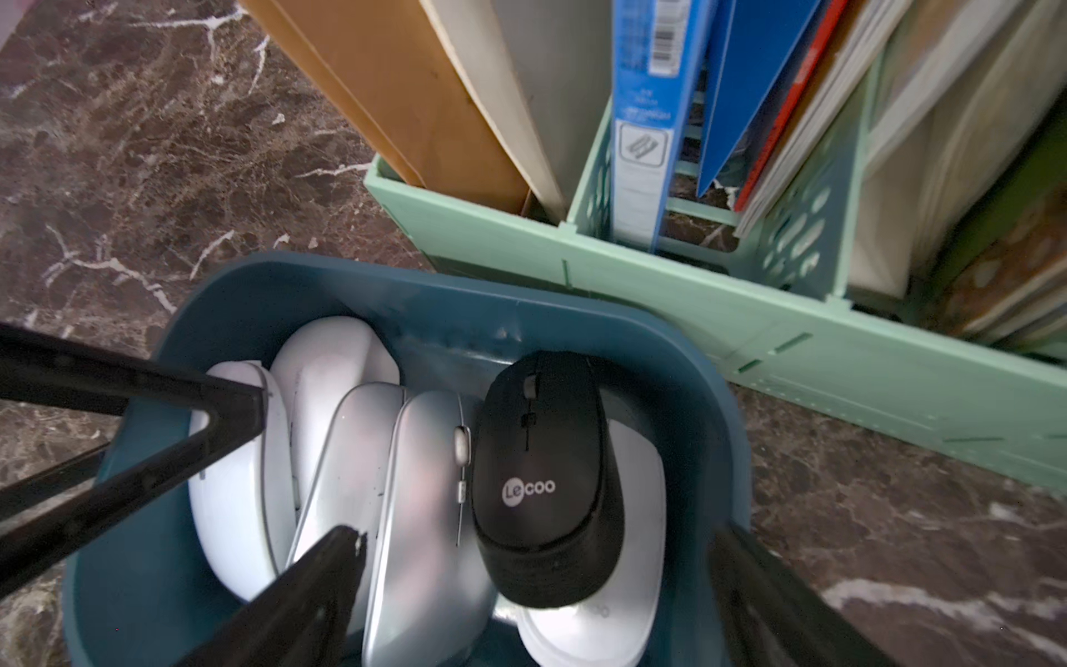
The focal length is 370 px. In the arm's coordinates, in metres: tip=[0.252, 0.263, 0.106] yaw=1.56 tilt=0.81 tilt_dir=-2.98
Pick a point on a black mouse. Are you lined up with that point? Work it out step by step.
Black mouse: at (542, 472)
Where the gripper would land if it went straight down: (547, 531)
Gap right in the image ≈ -0.002 m
Gap up in the image ≈ 0.017 m
Image right, in the arm's axes = (cos(yaw), sin(yaw)) = (cos(1.56), sin(1.56)) = (0.011, 1.000)
Image up, in the arm's axes = (-sin(yaw), cos(yaw)) = (-1.000, 0.011)
Move = gap right · image right + gap up · image up = -0.002 · (0.011, 1.000) + 0.017 · (-1.000, 0.011) = (-0.017, -0.002) m
New position = tip + move = (0.252, 0.263) + (-0.017, -0.002) = (0.235, 0.261) m
Distance to move = √((-0.017)² + (-0.002)²) = 0.017 m
Lined up (within 0.02 m)? 0.017 < 0.02, so yes
